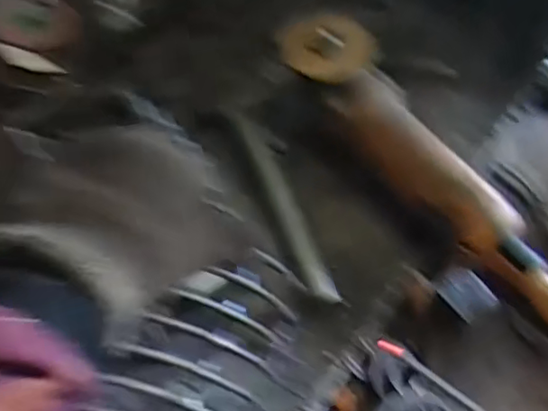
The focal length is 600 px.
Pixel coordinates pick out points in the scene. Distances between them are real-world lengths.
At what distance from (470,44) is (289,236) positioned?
0.322m

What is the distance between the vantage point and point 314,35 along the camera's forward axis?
511mm

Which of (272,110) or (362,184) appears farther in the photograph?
(272,110)

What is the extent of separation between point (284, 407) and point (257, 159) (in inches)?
8.50

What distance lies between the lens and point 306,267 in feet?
1.528

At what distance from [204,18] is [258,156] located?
23.9 centimetres

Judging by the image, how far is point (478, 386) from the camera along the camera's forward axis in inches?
50.23

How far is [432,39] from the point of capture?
26.38 inches

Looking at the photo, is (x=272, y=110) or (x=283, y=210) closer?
(x=283, y=210)

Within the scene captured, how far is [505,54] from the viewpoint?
0.607m

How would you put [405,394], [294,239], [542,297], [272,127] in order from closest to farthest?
1. [542,297]
2. [294,239]
3. [272,127]
4. [405,394]

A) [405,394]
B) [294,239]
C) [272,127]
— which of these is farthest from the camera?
[405,394]

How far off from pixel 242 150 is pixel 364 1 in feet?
0.853

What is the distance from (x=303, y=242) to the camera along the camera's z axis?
479 mm

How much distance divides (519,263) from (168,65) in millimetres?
399

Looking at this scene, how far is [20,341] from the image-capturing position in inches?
9.49

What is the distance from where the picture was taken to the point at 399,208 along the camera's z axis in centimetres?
47.7

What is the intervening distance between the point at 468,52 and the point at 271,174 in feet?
0.921

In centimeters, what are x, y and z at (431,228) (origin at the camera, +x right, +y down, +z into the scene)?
(12.2, 1.8, 45.9)

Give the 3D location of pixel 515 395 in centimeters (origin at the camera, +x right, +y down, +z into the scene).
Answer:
(49.9, 39.3, 122.3)

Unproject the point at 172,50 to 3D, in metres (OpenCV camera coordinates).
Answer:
(-0.110, -0.168, 0.648)

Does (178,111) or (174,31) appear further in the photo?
(174,31)

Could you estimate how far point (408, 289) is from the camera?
4.424 feet
